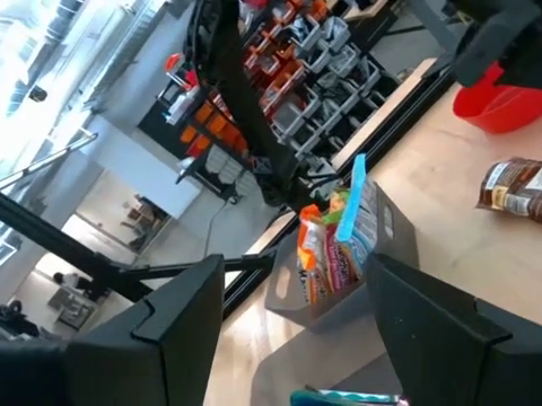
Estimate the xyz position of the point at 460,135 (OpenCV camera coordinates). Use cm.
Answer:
(27.0, -9.6, 52.9)

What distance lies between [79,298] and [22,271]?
76.3cm

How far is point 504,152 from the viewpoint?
44.1cm

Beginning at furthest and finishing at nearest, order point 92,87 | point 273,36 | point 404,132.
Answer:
point 92,87, point 273,36, point 404,132

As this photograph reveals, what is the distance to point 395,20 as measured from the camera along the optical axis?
14.137 feet

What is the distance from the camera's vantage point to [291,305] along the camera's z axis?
0.491 m

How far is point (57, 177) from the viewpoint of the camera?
464.7 centimetres

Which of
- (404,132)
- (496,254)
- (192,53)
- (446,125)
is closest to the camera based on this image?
(496,254)

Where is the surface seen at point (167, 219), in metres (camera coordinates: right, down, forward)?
(-1.422, 0.225, 4.973)

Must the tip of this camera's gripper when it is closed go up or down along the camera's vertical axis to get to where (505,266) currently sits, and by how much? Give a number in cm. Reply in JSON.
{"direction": "down", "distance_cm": 4.1}

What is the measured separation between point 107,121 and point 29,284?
2291 mm

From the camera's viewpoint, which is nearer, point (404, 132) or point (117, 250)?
point (404, 132)

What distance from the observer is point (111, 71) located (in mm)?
4431

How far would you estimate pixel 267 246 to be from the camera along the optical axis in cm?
79.0

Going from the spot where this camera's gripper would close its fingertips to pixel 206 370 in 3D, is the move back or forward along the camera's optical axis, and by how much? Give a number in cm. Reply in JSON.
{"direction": "back", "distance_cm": 2.4}

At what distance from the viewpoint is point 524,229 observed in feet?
1.167

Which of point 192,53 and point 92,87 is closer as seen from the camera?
point 192,53

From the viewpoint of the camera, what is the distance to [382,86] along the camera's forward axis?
2.219 m

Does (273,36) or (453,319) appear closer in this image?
(453,319)

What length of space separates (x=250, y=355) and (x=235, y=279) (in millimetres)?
234

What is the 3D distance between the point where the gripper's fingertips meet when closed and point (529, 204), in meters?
0.322

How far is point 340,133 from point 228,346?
1837 mm

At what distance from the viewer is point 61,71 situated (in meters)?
4.090

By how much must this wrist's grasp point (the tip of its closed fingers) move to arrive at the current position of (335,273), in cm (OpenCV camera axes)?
(7.0, 6.5, 33.1)

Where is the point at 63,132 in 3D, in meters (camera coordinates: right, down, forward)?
(-2.632, -0.895, 4.533)

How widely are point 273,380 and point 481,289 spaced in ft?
0.774

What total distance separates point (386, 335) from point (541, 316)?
0.279 meters
